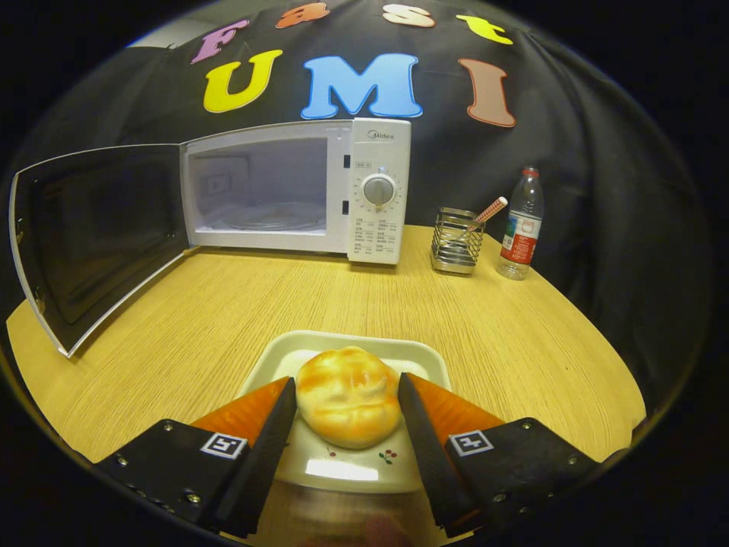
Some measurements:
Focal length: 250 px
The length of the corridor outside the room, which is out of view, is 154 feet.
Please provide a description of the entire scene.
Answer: A gripper with black and orange fingers is positioned around a golden, bread-like item on a pale rectangular plate, which rests on a light wooden table. A white microwave with its door open stands towards the back, beside a metal wire holder and a clear plastic bottle. Colourful letters are mounted on the dark backdrop behind them.
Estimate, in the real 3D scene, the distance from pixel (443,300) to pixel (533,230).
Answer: They're about 8.4 inches apart.
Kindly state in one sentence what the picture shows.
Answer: The picture shows a gripper reaching for a bread-like item on a plate, with an open microwave on the table beyond it.
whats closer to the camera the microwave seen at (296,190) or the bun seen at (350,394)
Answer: It's the bun.
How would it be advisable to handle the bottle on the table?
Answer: Grasp it gently around its body and keep it upright.
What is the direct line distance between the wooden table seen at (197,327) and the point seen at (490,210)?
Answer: Approximately 15.7 inches.
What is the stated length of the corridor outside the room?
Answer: It is 154 feet.
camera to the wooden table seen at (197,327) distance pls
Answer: About 8.5 inches.
